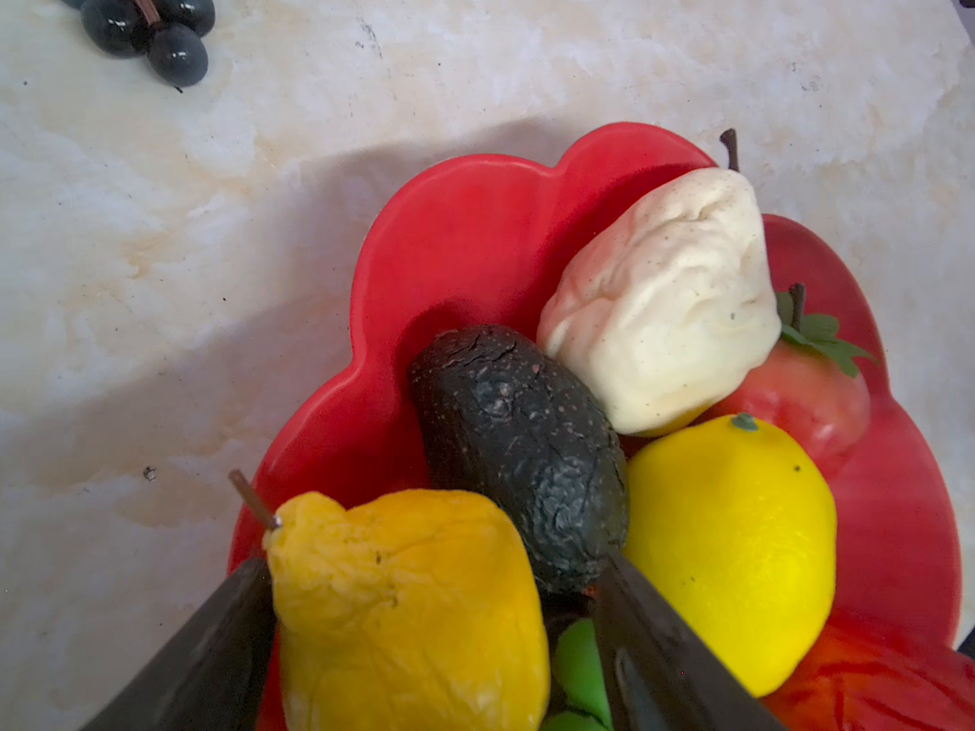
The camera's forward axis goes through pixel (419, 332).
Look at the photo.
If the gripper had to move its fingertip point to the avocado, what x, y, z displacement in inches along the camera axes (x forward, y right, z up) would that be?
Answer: (1.1, 0.9, 0.9)
